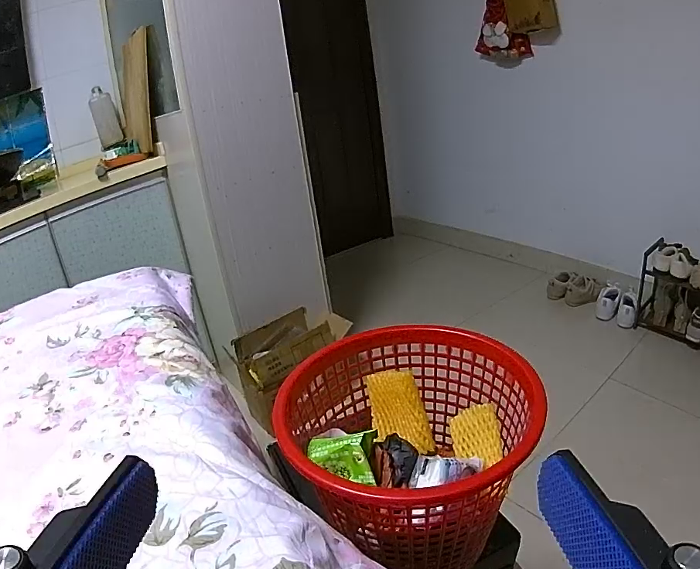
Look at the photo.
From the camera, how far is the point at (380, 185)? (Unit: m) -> 2.64 m.
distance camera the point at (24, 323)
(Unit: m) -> 0.53 m.
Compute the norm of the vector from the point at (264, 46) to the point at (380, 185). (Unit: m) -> 1.56 m.
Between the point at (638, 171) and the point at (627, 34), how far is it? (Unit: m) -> 0.53 m.
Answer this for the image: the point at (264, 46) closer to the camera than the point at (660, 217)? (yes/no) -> Yes.
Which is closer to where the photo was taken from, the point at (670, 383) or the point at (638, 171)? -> The point at (670, 383).
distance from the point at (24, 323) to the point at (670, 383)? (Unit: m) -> 1.61 m.
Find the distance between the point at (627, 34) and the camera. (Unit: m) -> 1.36 m.
